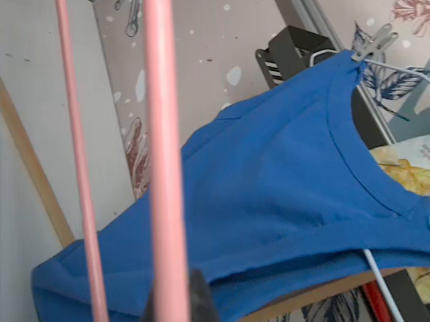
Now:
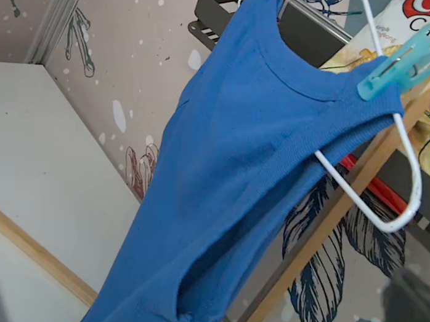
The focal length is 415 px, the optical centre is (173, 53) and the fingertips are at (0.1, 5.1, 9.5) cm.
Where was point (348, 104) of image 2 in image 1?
[413, 226]
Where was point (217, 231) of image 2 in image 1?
[242, 264]
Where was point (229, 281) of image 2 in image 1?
[236, 309]
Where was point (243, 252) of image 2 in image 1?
[258, 292]
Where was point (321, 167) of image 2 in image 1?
[365, 265]
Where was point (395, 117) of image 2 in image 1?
out of view
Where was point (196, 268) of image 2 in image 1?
[209, 283]
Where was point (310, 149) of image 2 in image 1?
[361, 244]
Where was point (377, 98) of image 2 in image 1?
out of view
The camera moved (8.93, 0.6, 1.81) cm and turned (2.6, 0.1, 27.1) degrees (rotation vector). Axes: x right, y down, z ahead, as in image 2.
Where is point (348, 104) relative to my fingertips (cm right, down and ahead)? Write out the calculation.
Same point in image 1: (413, 226)
Lens distortion: small
Corrected for the turn = (413, 226) rotated by (-2.6, -0.1, -27.1) degrees = (473, 117)
Shift in x = 473 − 348 = 125 px
Pixels from centre = 473 − 173 = 300 px
Depth = (focal length × move right − pixels from centre × move ahead) ÷ shift = (415 × 8.93 − 300 × 1.81) ÷ 125 = (3705.95 − 543) ÷ 125 = 3162.95 ÷ 125 = 25.3 cm
Right of the camera ≈ 10.7 cm
Down from the camera ≈ 2.9 cm
From the fingertips = (right, down, depth) − fingertips = (10.7, 2.9, 25.3) − (0.1, 5.1, 9.5) = (10.6, -2.2, 15.8) cm
Between the fingers? no
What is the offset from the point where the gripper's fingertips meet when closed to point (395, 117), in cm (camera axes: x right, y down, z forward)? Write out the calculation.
Same point in image 1: out of view, so can't triangulate
Estimated depth ≈ 23.3 cm
Right of the camera ≈ 12.4 cm
Down from the camera ≈ 3.3 cm
From the fingertips = (right, down, depth) − fingertips = (12.4, 3.3, 23.3) − (0.1, 5.1, 9.5) = (12.3, -1.8, 13.8) cm
Between the fingers? no
